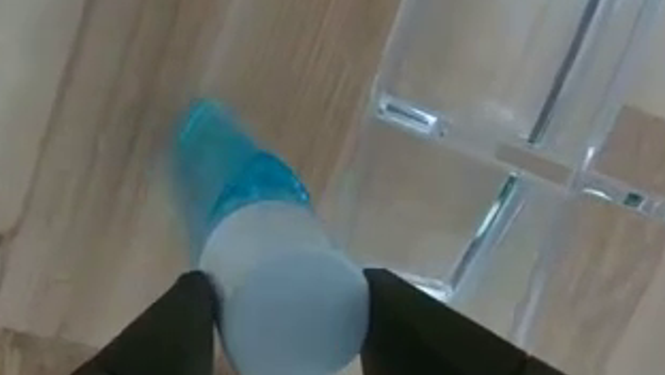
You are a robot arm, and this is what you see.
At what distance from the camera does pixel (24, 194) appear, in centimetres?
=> Roughly 16.3 centimetres from the viewpoint.
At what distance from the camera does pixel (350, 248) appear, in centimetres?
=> Roughly 20.5 centimetres from the viewpoint.
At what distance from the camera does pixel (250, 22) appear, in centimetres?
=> Roughly 17.4 centimetres from the viewpoint.
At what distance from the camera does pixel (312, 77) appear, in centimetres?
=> Roughly 18.5 centimetres from the viewpoint.
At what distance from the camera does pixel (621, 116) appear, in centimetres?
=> Roughly 23.1 centimetres from the viewpoint.
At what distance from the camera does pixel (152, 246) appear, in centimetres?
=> Roughly 18.0 centimetres from the viewpoint.
